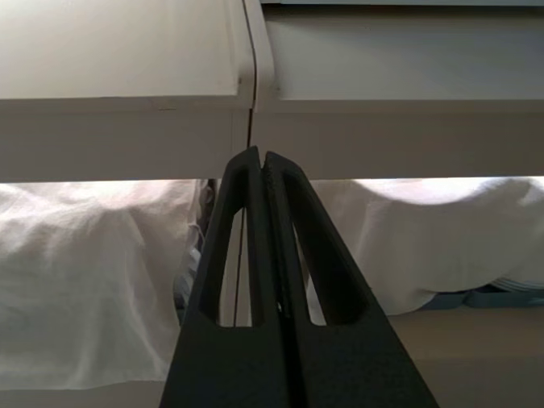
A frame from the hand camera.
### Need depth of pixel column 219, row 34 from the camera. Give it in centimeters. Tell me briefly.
The distance between the lens and pixel column 219, row 34 is 51.1 centimeters.

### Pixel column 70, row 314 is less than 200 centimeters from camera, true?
yes

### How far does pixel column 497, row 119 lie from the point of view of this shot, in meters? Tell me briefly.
The z-distance from the camera to pixel column 497, row 119 is 0.492 meters.

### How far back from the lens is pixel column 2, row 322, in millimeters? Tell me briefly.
The depth of pixel column 2, row 322 is 736 millimeters.

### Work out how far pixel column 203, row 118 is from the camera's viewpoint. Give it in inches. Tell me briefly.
Looking through the camera, pixel column 203, row 118 is about 18.0 inches away.

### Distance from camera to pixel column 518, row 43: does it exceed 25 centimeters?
yes

